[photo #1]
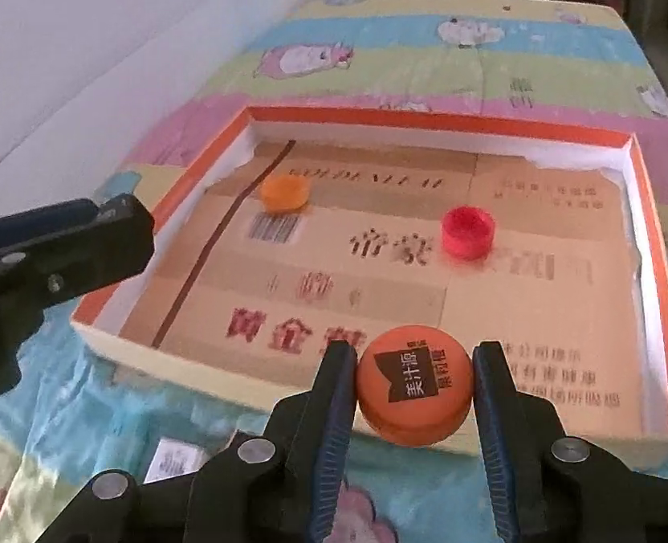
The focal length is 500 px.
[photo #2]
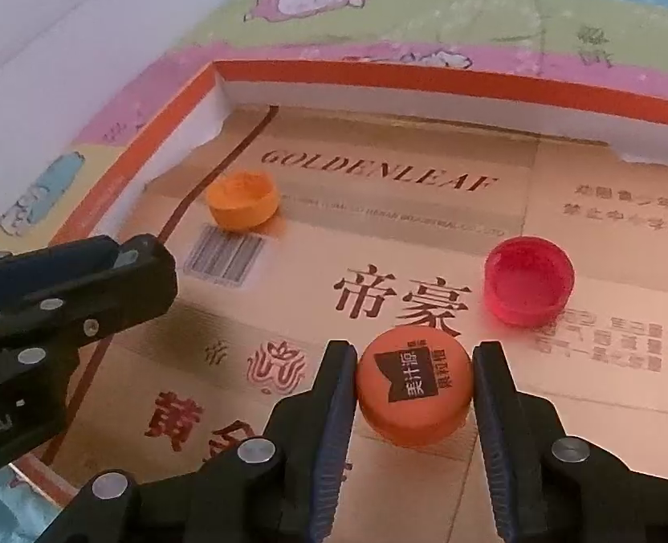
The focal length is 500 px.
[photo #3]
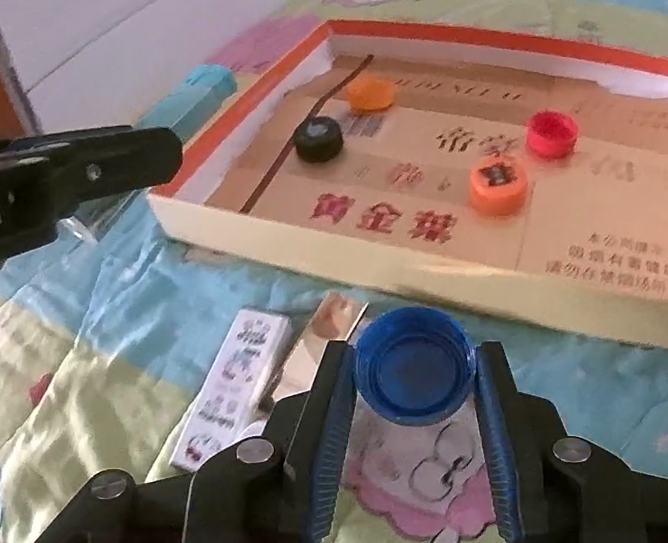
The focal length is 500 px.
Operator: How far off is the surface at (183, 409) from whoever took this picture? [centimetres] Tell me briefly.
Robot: About 20.1 centimetres from the camera.
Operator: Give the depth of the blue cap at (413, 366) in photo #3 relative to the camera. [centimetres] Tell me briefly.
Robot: Close to 12.2 centimetres.
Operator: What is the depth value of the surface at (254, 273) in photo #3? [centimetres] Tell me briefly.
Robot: Its depth is about 23.8 centimetres.
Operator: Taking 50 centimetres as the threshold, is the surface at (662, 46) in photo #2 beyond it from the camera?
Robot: No.
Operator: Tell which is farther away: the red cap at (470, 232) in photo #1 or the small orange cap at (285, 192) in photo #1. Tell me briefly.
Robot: I'd go with the small orange cap.
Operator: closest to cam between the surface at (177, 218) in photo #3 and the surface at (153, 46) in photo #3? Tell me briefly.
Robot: The surface at (177, 218) in photo #3 is closer.
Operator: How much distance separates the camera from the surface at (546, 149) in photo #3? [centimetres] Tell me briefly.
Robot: 25.1 centimetres.
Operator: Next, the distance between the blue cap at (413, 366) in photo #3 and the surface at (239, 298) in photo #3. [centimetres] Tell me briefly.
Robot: Roughly 12.7 centimetres in a straight line.
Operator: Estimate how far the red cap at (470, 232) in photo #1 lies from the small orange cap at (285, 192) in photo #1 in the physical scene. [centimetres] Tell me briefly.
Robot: 12.0 centimetres or so.
